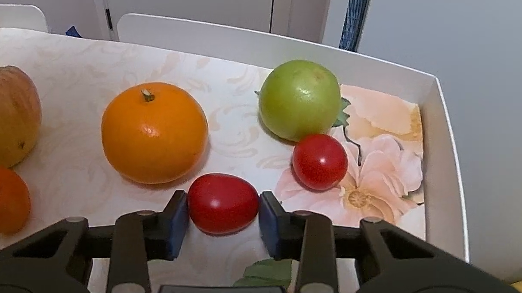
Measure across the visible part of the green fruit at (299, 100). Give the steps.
Actual size ≈ 5.2 cm
Edges: (259, 100), (340, 100)
Size in pixels = 340 − 259 = 81 px
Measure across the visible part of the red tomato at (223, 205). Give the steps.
Actual size ≈ 2.7 cm
Edges: (223, 174), (223, 234)
Size in pixels = 234 − 174 = 60 px
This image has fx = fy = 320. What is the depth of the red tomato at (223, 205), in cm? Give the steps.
Distance = focal length × actual size ÷ size in pixels = 320 × 2.7 ÷ 60 = 14.4 cm
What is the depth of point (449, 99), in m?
0.285
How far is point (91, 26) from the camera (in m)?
1.398
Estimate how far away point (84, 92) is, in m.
0.247
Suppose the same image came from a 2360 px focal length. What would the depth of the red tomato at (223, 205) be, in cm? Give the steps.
Distance = focal length × actual size ÷ size in pixels = 2360 × 2.7 ÷ 60 = 106.2 cm
